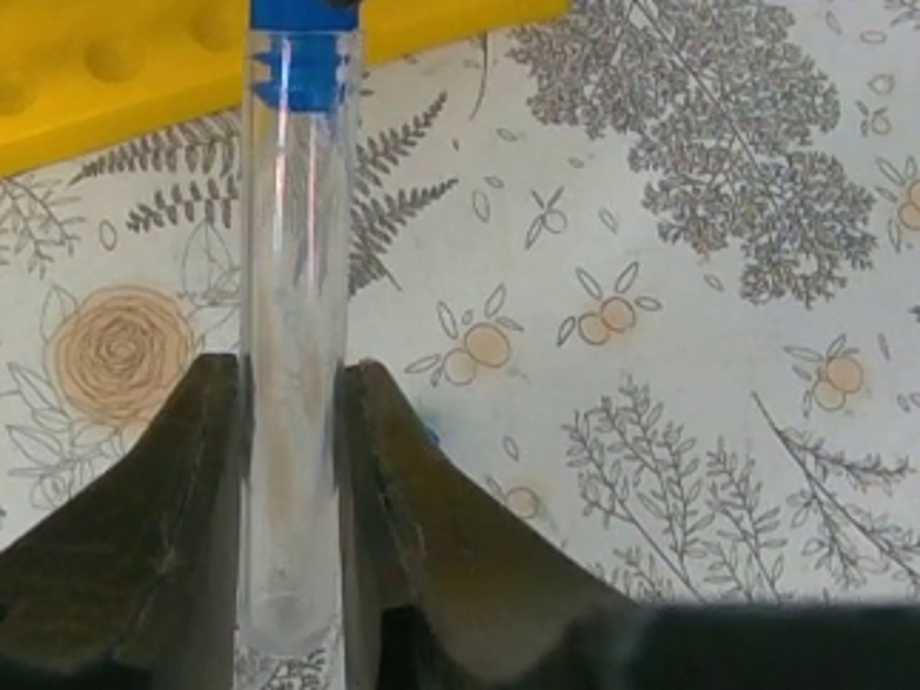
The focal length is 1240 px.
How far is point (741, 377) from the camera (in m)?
0.33
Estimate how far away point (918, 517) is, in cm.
31.2
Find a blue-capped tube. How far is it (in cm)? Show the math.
Position in the image: (300, 35)
Opposite edges: (243, 306), (345, 310)
Apparent size = sqrt((345 - 243)^2 + (310 - 306)^2) = 102 px
Actual size ≈ 1.2 cm
Distance from the camera = focal length * actual size / apparent size = 1240 * 1.2 / 102 = 14.6 cm
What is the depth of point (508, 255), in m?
0.34
